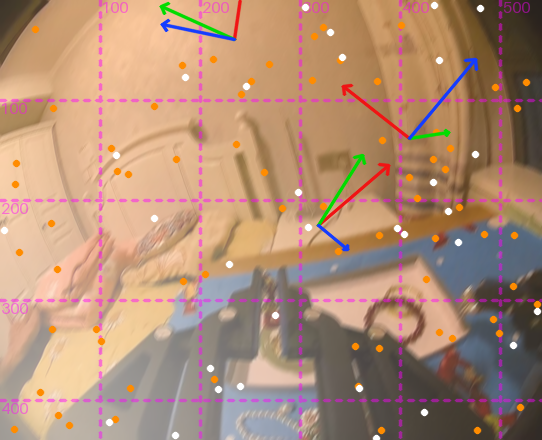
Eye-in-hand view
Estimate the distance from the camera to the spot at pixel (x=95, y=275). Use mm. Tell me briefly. The spot at pixel (x=95, y=275) sits about 715 millimeters away.
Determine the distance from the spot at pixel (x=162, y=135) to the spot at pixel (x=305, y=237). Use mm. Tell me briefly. ~941 millimeters
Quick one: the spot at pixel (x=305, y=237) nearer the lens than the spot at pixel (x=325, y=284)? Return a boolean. false
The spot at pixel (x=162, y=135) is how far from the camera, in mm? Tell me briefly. I'd say 985 millimeters.
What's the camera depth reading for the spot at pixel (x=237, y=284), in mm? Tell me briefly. The depth is 399 millimeters.
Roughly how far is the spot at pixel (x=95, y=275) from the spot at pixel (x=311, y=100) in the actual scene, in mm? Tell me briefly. Around 1354 millimeters, point to point.
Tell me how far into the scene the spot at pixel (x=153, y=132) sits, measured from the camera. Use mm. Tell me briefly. I'd estimate 957 millimeters.
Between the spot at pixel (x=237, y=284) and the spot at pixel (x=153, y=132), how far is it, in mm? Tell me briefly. Straight line: 1022 millimeters.
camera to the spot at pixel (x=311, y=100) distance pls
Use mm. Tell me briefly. Maybe 880 millimeters.
